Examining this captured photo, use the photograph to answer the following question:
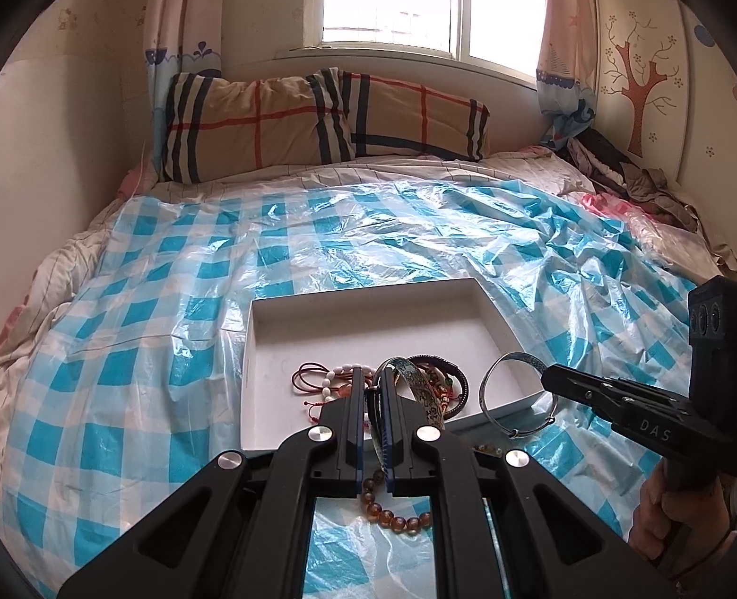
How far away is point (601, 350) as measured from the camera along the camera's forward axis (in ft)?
0.974

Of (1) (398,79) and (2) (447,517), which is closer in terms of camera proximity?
(2) (447,517)

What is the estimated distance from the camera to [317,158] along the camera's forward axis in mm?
834

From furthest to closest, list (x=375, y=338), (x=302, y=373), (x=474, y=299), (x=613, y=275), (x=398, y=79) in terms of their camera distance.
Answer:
1. (x=398, y=79)
2. (x=613, y=275)
3. (x=474, y=299)
4. (x=375, y=338)
5. (x=302, y=373)

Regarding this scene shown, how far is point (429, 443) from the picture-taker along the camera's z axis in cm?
7.3

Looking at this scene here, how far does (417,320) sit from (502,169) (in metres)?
0.870

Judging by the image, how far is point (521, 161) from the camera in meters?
0.968

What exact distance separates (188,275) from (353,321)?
296 millimetres

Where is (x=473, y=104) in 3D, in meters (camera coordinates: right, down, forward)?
(0.417, -0.771, 0.910)

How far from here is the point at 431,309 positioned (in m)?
0.371

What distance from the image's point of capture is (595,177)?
3.053 feet

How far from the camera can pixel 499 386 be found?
0.950 ft

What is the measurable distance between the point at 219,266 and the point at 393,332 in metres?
0.330

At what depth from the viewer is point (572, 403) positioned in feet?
0.842

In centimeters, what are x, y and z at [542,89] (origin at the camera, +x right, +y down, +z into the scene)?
(79.5, -96.2, 89.0)

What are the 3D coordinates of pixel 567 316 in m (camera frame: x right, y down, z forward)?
(0.279, 0.023, 0.341)

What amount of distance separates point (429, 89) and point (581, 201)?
26.93 inches

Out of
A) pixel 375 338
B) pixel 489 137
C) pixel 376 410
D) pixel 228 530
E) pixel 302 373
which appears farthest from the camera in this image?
pixel 489 137

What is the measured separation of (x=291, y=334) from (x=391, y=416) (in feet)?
0.860

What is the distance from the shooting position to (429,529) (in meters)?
0.172

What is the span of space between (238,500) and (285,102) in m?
0.979

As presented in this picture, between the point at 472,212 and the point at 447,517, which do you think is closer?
the point at 447,517

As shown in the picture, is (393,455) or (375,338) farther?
(375,338)
